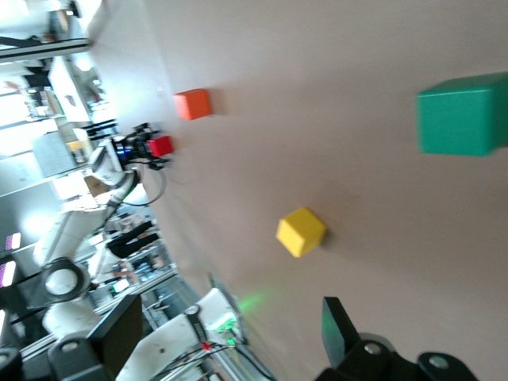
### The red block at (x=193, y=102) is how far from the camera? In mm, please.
590 mm

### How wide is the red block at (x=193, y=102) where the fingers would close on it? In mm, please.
66 mm

